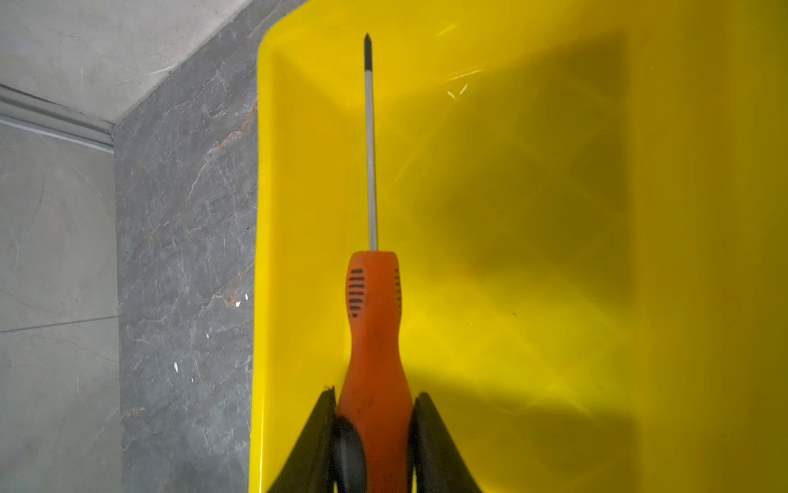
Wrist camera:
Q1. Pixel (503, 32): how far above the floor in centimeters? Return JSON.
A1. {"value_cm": 2.1}

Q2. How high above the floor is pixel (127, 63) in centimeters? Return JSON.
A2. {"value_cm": 1.7}

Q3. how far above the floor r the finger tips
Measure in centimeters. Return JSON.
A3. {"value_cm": 8.6}

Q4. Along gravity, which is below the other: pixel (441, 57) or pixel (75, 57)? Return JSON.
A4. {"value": "pixel (441, 57)"}

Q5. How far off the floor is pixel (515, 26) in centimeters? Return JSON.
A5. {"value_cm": 2.3}

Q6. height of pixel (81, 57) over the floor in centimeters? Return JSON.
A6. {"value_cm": 4.9}

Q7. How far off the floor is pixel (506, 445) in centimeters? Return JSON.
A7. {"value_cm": 0.0}

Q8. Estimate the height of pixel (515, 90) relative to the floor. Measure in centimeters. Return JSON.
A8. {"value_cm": 0.0}

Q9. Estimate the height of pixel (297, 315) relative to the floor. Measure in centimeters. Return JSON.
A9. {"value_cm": 5.8}

